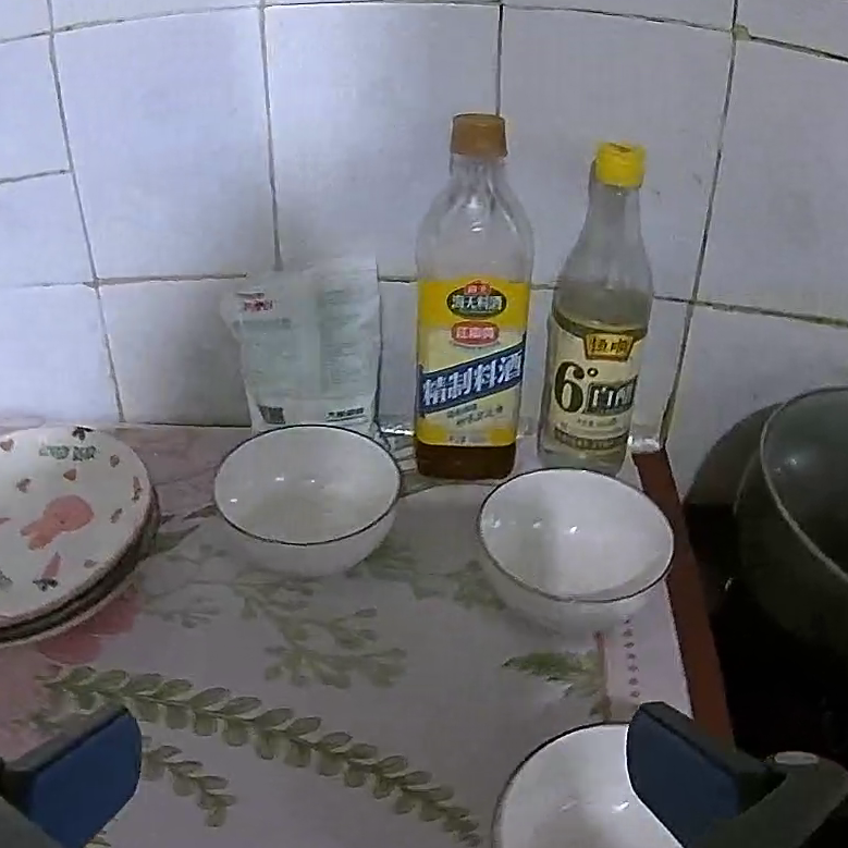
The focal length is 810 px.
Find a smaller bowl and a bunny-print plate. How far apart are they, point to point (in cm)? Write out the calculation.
Smaller bowl: at (306, 501), depth ≈ 54.0 cm
Bunny-print plate: at (22, 520), depth ≈ 52.7 cm
Offset in the image plane ≈ 20.0 cm
Depth offset = 54.0 − 52.7 = 1.3 cm
Total distance = √(offset in the image plane² + depth offset²) = √(20.0² + 1.3²) = 20.0 cm
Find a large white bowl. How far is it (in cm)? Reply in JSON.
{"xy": [578, 845], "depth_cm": 36.8}
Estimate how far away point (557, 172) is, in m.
0.488
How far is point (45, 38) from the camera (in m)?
0.443
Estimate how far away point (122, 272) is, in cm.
56.8
